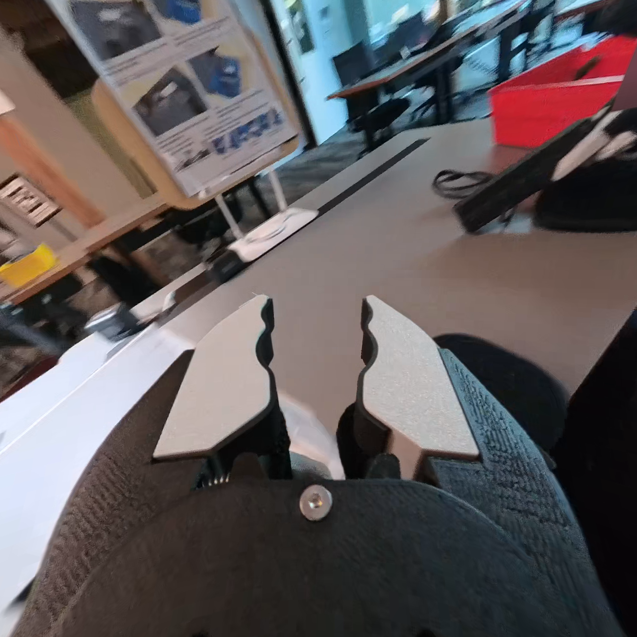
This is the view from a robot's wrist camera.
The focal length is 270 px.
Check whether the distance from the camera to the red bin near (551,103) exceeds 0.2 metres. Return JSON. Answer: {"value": true}
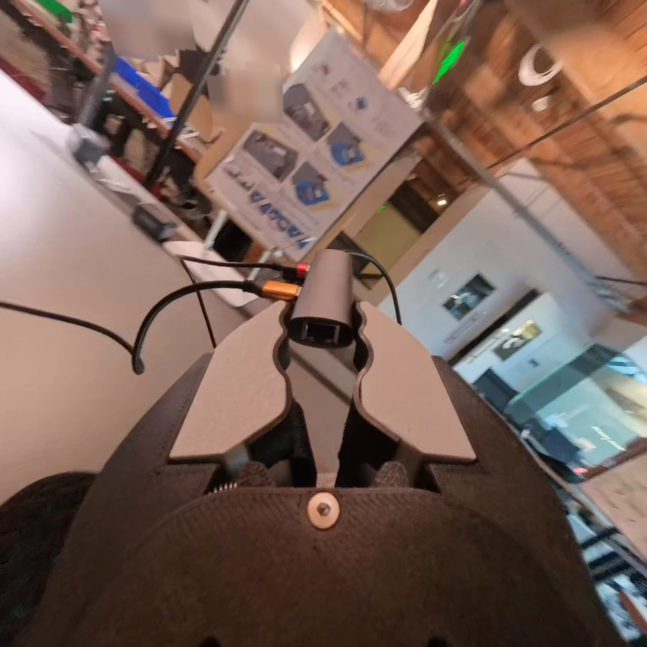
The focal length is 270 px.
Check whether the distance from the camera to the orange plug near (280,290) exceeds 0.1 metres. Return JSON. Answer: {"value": true}
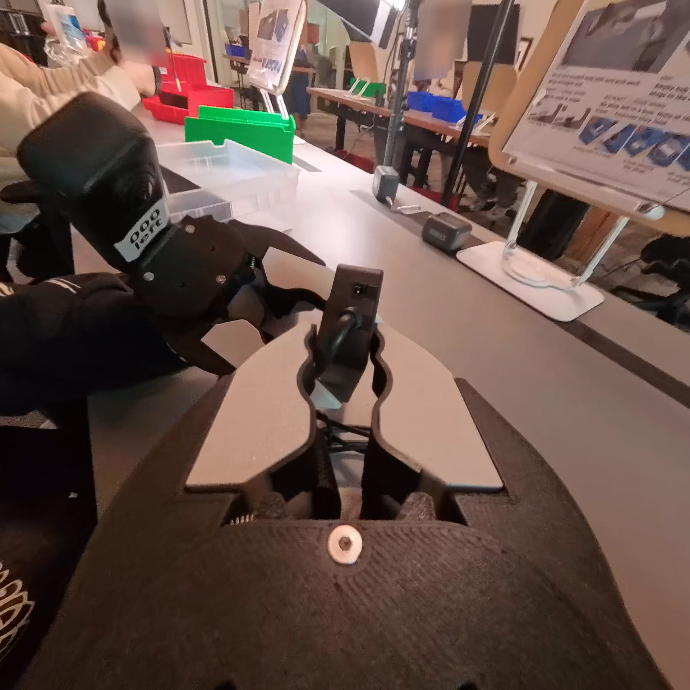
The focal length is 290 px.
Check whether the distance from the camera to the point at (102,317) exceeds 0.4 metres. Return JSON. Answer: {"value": false}
